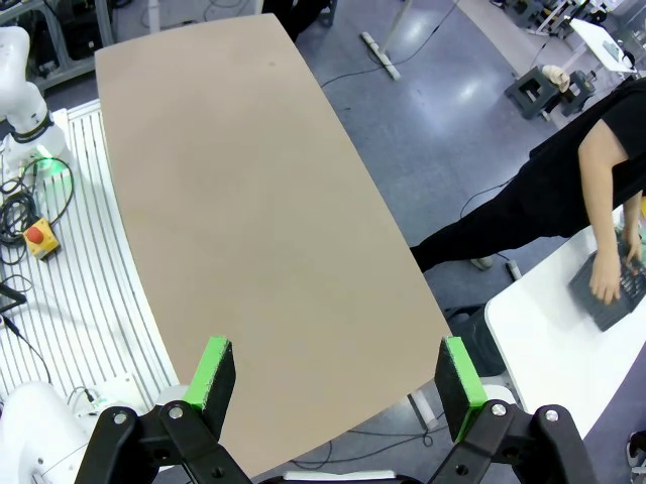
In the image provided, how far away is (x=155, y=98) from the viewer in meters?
0.830

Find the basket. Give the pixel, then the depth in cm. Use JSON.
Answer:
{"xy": [606, 315], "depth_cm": 96.1}

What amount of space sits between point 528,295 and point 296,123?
0.816 m

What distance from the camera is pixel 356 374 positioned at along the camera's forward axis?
0.744 meters

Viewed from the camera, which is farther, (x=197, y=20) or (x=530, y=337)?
(x=197, y=20)

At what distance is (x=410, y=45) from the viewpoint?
8.505ft

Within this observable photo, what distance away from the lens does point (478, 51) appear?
9.508ft

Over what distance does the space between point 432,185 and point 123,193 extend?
181.2 centimetres

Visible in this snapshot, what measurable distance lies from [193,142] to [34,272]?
0.546 meters

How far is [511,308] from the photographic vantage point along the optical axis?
36.28 inches

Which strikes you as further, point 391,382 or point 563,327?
point 563,327

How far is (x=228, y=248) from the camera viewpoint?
2.494ft

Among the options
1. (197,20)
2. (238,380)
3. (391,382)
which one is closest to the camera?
(238,380)

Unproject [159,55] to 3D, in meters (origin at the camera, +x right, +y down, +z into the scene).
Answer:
(-0.476, -0.558, 0.878)

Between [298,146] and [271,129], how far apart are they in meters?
0.084

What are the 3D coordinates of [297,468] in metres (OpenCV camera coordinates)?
(-0.125, 1.005, 1.459)

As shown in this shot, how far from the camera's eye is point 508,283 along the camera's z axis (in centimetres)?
206.8

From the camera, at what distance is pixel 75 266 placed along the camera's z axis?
0.775 m
